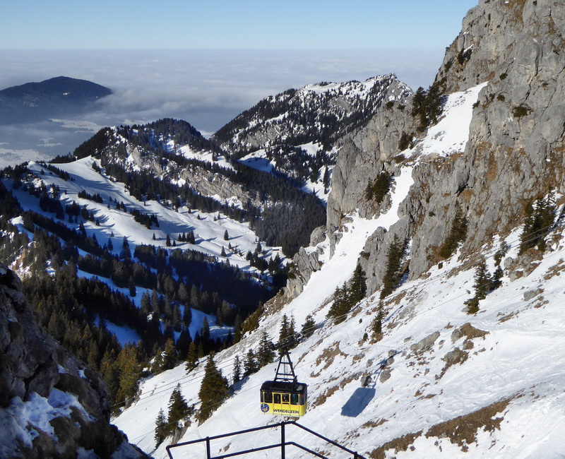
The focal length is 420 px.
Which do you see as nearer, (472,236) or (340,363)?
(340,363)

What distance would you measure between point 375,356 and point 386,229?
32.8 meters

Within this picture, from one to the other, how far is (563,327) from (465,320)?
7.88m

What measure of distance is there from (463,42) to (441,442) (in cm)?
7441

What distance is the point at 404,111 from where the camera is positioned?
77438mm

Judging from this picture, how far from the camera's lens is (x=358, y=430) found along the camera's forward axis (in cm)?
2491

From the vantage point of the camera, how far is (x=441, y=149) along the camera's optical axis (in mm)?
63156

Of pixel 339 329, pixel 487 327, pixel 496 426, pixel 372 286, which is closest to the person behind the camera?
pixel 496 426

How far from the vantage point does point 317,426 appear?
28.5 metres

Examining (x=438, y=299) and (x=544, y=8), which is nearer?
(x=438, y=299)

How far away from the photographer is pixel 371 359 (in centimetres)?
3353

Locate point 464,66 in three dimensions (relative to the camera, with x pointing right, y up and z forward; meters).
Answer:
(31.51, 28.21, 73.31)

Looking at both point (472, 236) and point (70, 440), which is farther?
point (472, 236)

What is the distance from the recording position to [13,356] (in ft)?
47.5

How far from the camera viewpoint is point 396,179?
6950 cm

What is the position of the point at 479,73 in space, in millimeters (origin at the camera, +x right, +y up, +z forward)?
(32983, 26138, 70688)

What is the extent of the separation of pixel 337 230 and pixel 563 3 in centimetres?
4614

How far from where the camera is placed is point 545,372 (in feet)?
66.0

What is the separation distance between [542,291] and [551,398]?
511 inches

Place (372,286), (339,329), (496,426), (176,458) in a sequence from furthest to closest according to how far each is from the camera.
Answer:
(372,286), (339,329), (176,458), (496,426)

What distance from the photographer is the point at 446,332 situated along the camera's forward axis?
3000 centimetres

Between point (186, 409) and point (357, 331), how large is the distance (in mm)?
21062

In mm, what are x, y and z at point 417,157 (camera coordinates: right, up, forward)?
(21387, 11507, 67250)
